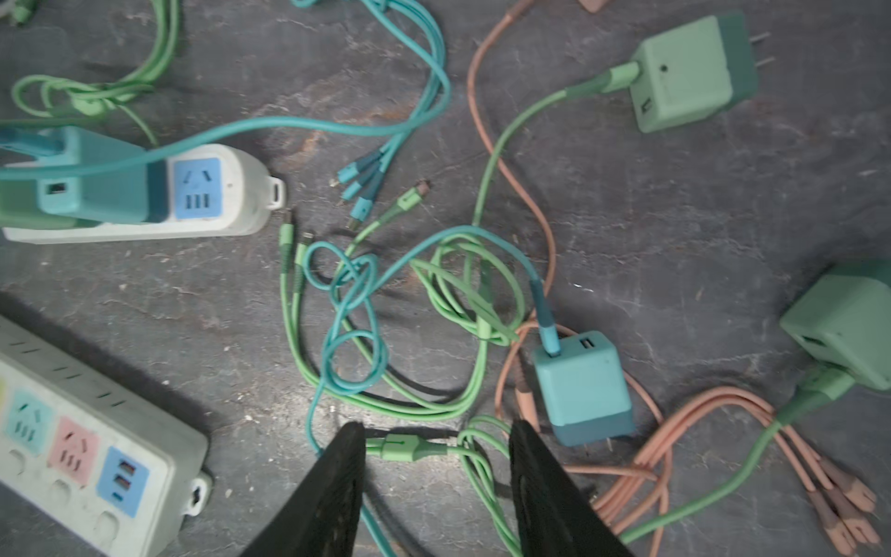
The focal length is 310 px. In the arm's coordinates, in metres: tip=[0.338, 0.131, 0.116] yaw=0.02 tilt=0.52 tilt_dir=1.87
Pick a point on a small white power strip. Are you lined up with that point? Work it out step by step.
Small white power strip: pixel (100, 457)
Going straight down, the gripper lands at: (460, 357)
Error right in the image ~ -0.234 m
Error up in the image ~ -0.061 m
Image right, in the arm's axes = (cos(yaw), sin(yaw)) = (cos(0.02), sin(0.02)) = (1.000, 0.020)
Image up, in the arm's axes = (-sin(yaw), cos(yaw)) = (-0.020, 1.000)
Move = error right * image right + error up * image up = -0.234 * (1.000, 0.020) + (-0.061) * (-0.020, 1.000) = (-0.233, -0.066) m
New position = tip + move = (0.338, 0.131) + (-0.233, -0.066) = (0.105, 0.065) m
Length of the move = sqrt((-0.233)**2 + (-0.066)**2) = 0.242 m
Lined up (within 0.02 m)? 0.242 >= 0.02, so no
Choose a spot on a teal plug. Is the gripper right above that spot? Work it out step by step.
Teal plug: pixel (580, 376)
Going straight down, the gripper lands at: (460, 357)
Error right in the image ~ 0.063 m
Error up in the image ~ 0.001 m
Image right, in the arm's axes = (cos(yaw), sin(yaw)) = (cos(0.02), sin(0.02)) = (1.000, 0.020)
Image up, in the arm's axes = (-sin(yaw), cos(yaw)) = (-0.020, 1.000)
Move = error right * image right + error up * image up = 0.063 * (1.000, 0.020) + 0.001 * (-0.020, 1.000) = (0.063, 0.002) m
New position = tip + move = (0.338, 0.131) + (0.063, 0.002) = (0.401, 0.133) m
Length of the move = sqrt(0.063**2 + 0.002**2) = 0.063 m
Lined up (within 0.02 m)? 0.063 >= 0.02, so no
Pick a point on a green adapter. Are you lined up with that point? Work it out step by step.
Green adapter: pixel (697, 61)
Going straight down, the gripper lands at: (460, 357)
Error right in the image ~ 0.120 m
Error up in the image ~ 0.147 m
Image right, in the arm's axes = (cos(yaw), sin(yaw)) = (cos(0.02), sin(0.02)) = (1.000, 0.020)
Image up, in the arm's axes = (-sin(yaw), cos(yaw)) = (-0.020, 1.000)
Move = error right * image right + error up * image up = 0.120 * (1.000, 0.020) + 0.147 * (-0.020, 1.000) = (0.117, 0.149) m
New position = tip + move = (0.338, 0.131) + (0.117, 0.149) = (0.455, 0.280) m
Length of the move = sqrt(0.117**2 + 0.149**2) = 0.189 m
Lined up (within 0.02 m)? 0.189 >= 0.02, so no
